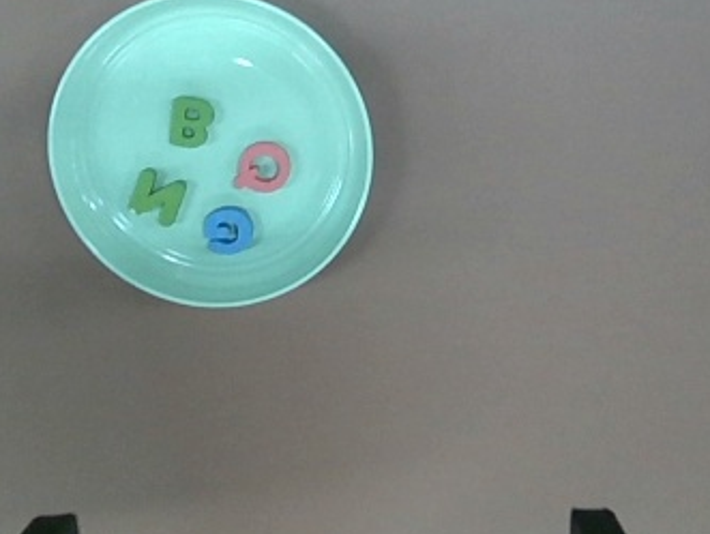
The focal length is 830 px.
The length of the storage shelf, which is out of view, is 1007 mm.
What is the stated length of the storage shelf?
1007 mm
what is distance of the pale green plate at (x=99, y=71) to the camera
about 50.6cm
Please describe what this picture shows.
The picture shows a pale turquoise plate holding four coloured letter-shaped pieces on a plain greyish-brown surface, with two dark gripper tips visible at the bottom edge.
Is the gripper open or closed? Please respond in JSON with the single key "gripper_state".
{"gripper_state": "open"}
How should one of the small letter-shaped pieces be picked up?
Grasp it gently by its outer edges from above.
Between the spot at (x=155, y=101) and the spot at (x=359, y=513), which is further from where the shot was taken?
the spot at (x=359, y=513)
